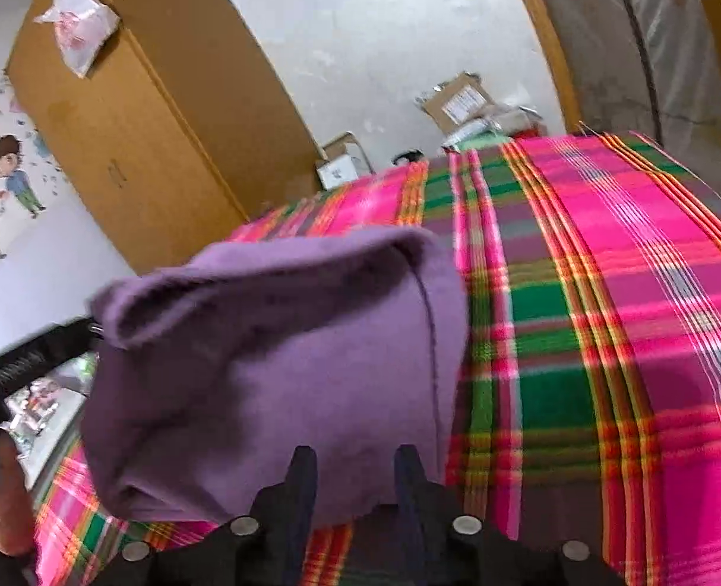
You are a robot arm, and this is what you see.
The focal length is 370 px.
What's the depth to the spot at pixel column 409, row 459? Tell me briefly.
10.2 cm.
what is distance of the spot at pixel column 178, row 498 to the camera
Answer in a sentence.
The depth is 15.0 cm.
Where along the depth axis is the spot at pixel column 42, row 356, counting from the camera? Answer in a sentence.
Its depth is about 10.4 cm.
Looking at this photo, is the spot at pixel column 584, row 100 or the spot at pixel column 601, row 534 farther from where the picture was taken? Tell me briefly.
Probably the spot at pixel column 584, row 100.
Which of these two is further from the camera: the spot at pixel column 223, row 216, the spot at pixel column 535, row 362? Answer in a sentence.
The spot at pixel column 223, row 216 is farther.
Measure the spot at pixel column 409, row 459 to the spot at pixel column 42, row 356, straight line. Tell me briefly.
approx 14.7 cm
